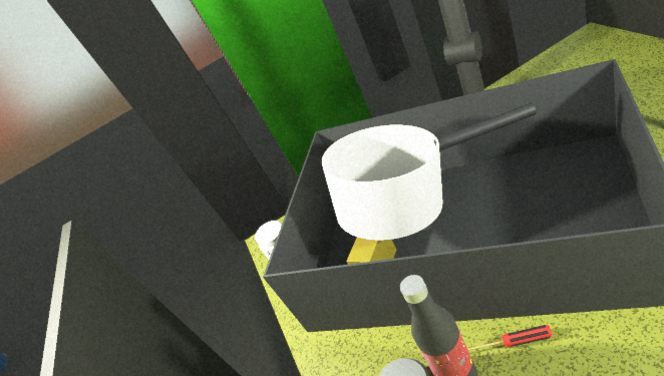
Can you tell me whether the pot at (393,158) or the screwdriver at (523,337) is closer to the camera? the screwdriver
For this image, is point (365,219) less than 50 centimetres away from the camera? no
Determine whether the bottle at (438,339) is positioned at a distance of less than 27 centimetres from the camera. no
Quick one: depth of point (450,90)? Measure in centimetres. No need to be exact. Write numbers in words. two hundred sixteen centimetres
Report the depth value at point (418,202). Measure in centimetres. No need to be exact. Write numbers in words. seventy-six centimetres
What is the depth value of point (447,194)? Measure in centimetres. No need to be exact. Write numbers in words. ninety-nine centimetres
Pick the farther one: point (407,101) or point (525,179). point (407,101)
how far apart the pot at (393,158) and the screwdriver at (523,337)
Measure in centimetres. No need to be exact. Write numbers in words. forty centimetres
